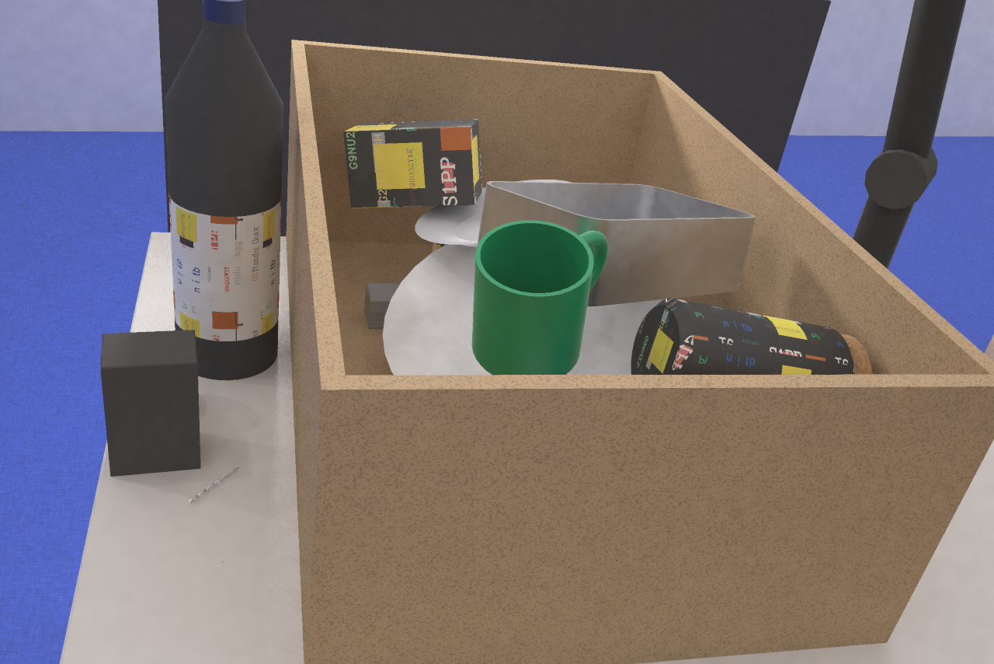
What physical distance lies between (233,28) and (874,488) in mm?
539

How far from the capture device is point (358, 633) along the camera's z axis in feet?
1.76

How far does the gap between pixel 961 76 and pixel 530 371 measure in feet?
16.38

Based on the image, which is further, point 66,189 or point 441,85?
point 66,189

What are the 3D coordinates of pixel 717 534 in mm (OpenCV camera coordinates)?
(132, 121, 556)

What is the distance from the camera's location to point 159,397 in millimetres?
662

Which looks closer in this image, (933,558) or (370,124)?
(933,558)

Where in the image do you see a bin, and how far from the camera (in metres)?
(636, 244), 0.671 metres

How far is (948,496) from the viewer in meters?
0.58

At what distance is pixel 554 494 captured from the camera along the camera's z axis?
51.1 centimetres

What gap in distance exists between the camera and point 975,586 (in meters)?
0.72

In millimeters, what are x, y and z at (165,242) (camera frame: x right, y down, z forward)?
(-354, -96, 999)

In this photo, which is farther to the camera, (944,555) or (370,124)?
(370,124)

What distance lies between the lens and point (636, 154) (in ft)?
3.50

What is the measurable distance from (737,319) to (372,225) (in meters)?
0.54

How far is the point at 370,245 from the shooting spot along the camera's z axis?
1.05 metres

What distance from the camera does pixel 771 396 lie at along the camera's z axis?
0.51 metres
